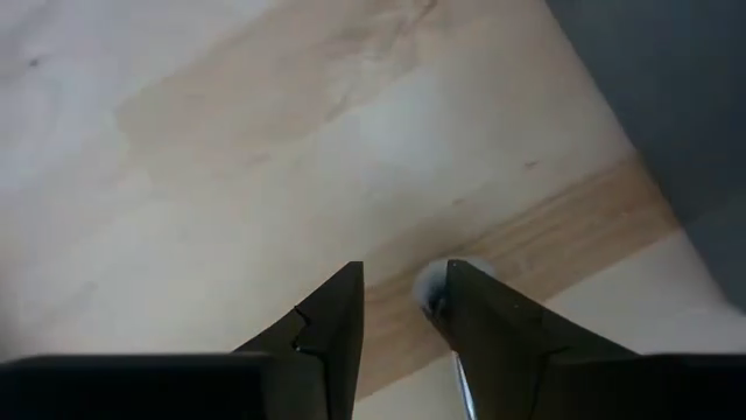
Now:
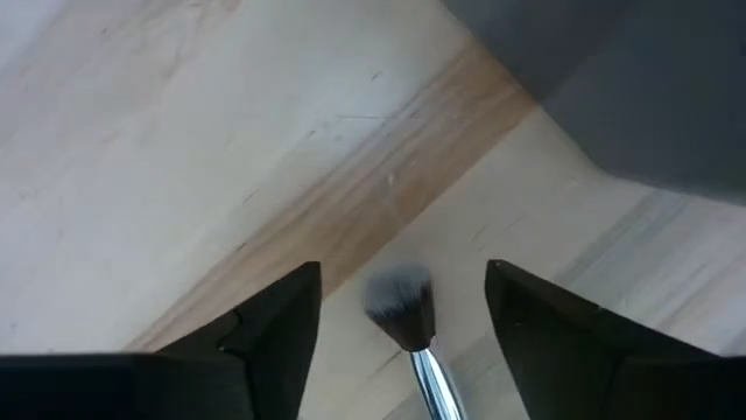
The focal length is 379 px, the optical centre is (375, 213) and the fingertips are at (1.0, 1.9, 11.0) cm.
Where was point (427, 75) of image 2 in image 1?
[580, 176]
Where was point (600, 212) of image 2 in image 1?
[721, 345]
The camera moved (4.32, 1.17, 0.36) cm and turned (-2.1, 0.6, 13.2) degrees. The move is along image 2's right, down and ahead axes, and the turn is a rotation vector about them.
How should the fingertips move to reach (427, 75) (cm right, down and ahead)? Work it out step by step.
Match in image 1: (580, 176)
Lens distortion: small
Without the rotation = (580, 176) rotated by (2.1, -0.6, -13.2) degrees = (561, 117)
Disparity in x = 561 - 427 = 134 px
Pixels from centre = 561 - 375 = 186 px
Depth = (focal length * move right - pixels from centre * move ahead) / disparity = (379 * 4.32 - 186 * 0.36) / 134 = (1637.28 - 66.96) / 134 = 1570.32 / 134 = 11.7 cm
Right of the camera = (x - centre x) * depth / focal length = (427 - 375) * 11.7 / 379 = 1.6 cm
Down from the camera = (y - centre y) * depth / focal length = (75 - 213) * 11.7 / 379 = -4.3 cm
Offset = (right, down, depth) - fingertips = (1.6, -4.3, 11.7) - (1.0, 1.9, 11.0) = (0.6, -6.2, 0.7) cm
Is that point where the fingertips would close? no
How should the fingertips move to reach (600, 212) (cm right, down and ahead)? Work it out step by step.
Match in image 1: (721, 345)
Lens distortion: small
Without the rotation = (721, 345) rotated by (2.1, -0.6, -13.2) degrees = (730, 248)
Disparity in x = 730 - 600 = 130 px
Pixels from centre = 730 - 375 = 355 px
Depth = (focal length * move right - pixels from centre * move ahead) / disparity = (379 * 4.32 - 355 * 0.36) / 130 = (1637.28 - 127.8) / 130 = 1509.48 / 130 = 11.6 cm
Right of the camera = (x - centre x) * depth / focal length = (600 - 375) * 11.6 / 379 = 6.9 cm
Down from the camera = (y - centre y) * depth / focal length = (212 - 213) * 11.6 / 379 = 0.0 cm
Offset = (right, down, depth) - fingertips = (6.9, 0.0, 11.6) - (1.0, 1.9, 11.0) = (5.9, -1.9, 0.6) cm
Is that point where the fingertips would close? no
